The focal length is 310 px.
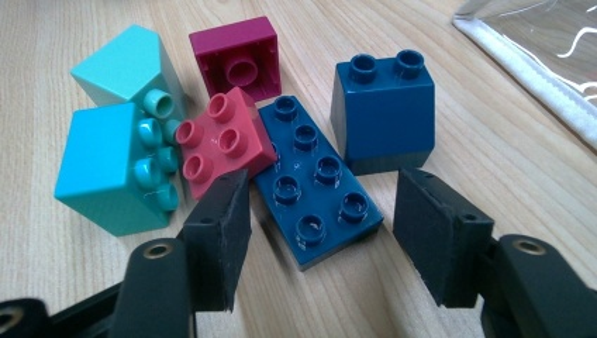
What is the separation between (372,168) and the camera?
116 millimetres

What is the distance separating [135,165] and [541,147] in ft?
0.498

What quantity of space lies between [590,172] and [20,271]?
21.0 centimetres

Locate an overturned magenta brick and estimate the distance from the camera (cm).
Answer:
(240, 57), 12.0 cm

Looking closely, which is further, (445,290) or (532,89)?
(532,89)

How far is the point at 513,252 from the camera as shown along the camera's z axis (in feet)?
0.187

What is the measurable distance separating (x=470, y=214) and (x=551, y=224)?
7.0 cm

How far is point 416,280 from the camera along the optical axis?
3.89 inches

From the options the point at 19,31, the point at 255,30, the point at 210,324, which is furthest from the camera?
the point at 19,31

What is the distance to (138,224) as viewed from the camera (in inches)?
4.07

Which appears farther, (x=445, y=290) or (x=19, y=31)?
(x=19, y=31)

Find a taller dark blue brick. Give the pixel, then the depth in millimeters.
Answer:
(383,111), 105 millimeters

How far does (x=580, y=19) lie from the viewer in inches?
6.59

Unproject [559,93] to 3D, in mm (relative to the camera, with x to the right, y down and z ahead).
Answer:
(113, -33, 132)

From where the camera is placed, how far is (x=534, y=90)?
13.7 centimetres

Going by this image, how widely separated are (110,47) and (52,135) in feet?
0.168

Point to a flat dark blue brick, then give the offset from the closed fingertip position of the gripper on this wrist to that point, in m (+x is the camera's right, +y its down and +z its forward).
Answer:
[310, 180], offset (-0.005, -0.002, -0.007)

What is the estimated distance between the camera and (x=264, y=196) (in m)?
0.103

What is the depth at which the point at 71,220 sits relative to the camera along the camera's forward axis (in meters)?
0.111

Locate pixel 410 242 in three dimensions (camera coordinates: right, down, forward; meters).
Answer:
(0.030, 0.020, 0.083)

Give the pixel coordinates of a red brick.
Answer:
(217,144)
